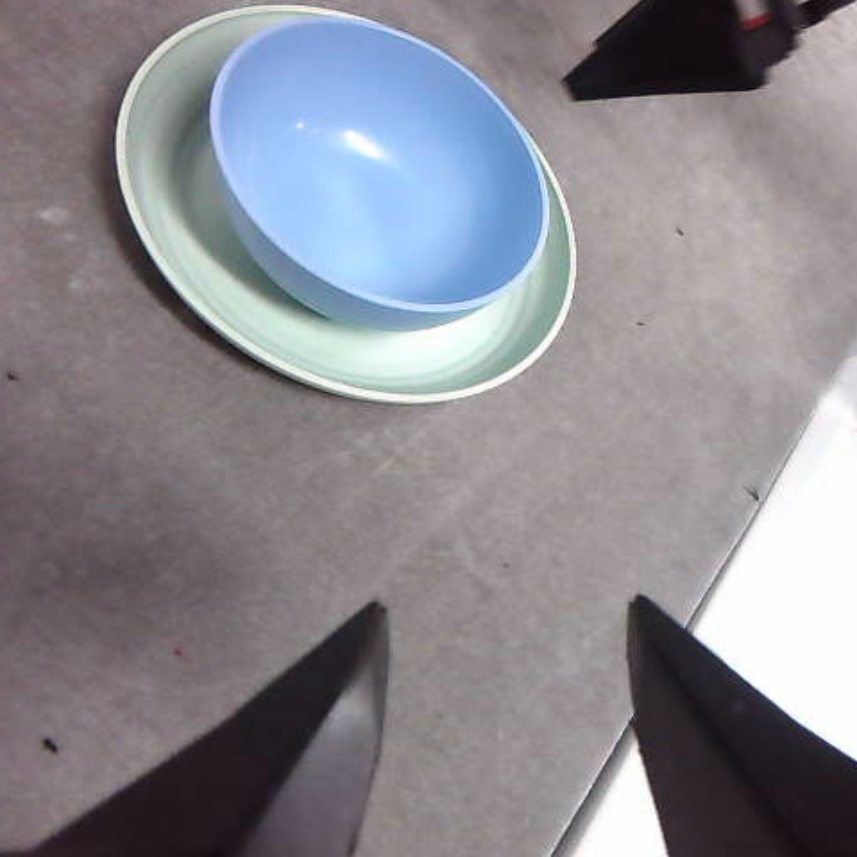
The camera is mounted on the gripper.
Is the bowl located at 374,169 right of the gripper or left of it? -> left
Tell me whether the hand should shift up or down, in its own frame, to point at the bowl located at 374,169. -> up
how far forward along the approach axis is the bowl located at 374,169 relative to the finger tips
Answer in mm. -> 299mm
